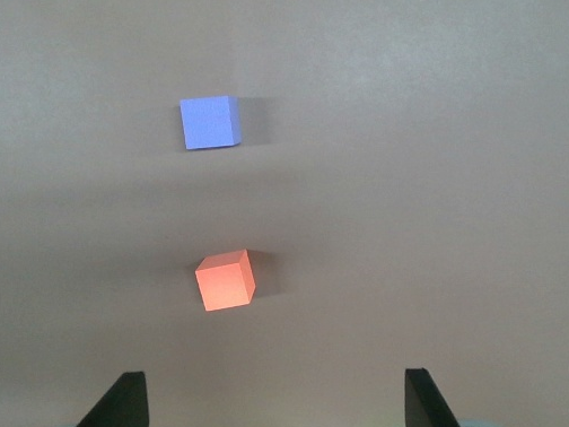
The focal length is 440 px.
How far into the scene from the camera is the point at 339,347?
0.669 metres

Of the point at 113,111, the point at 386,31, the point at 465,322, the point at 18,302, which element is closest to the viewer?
the point at 386,31

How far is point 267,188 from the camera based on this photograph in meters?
0.616

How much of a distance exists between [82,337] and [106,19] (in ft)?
1.535

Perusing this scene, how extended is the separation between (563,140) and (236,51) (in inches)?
17.90

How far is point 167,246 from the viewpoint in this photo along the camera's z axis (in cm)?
64.8

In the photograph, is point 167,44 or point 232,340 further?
point 232,340

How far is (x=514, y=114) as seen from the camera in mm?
568

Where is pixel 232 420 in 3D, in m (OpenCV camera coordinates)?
(-0.086, 0.340, 0.715)

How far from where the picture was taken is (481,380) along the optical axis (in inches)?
26.20

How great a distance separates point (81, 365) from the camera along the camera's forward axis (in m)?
0.706

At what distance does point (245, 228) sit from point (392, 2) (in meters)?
0.357

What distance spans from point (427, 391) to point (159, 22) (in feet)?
1.887

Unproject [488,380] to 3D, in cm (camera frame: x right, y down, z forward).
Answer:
(32.0, 26.2, 66.5)

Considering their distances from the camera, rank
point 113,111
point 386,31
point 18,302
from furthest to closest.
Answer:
1. point 18,302
2. point 113,111
3. point 386,31

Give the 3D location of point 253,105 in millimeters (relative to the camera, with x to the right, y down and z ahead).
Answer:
(-41, -145, 590)

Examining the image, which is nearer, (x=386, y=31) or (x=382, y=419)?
(x=386, y=31)

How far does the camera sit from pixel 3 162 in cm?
63.2

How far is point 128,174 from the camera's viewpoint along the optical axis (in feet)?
2.050

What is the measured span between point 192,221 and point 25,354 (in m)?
0.359

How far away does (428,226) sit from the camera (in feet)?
2.011

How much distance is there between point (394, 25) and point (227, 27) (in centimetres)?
21.5
